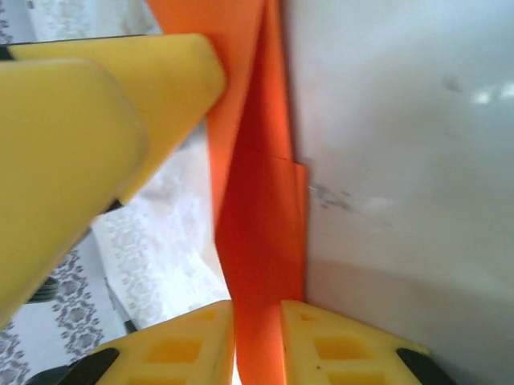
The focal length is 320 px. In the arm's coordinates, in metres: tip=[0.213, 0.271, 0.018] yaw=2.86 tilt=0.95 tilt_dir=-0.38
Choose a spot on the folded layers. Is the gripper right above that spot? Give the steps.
Folded layers: at (259, 241)
Where the gripper would land: (269, 310)
Offset right in the image ~ -0.008 m
Offset up in the image ~ 0.020 m
Image right, in the arm's axes = (cos(yaw), sin(yaw)) = (cos(2.86), sin(2.86)) = (-0.961, 0.278)
Image up, in the arm's axes = (-sin(yaw), cos(yaw)) = (-0.278, -0.961)
Move = offset right * image right + offset up * image up = -0.008 * (-0.961, 0.278) + 0.020 * (-0.278, -0.961) = (0.002, -0.021) m
Target = tip + move = (0.213, 0.271) + (0.002, -0.021) = (0.215, 0.250) m
Length of the move = sqrt(0.002**2 + (-0.021)**2) = 0.021 m
Lined up (within 0.02 m)? 0.021 >= 0.02, so no
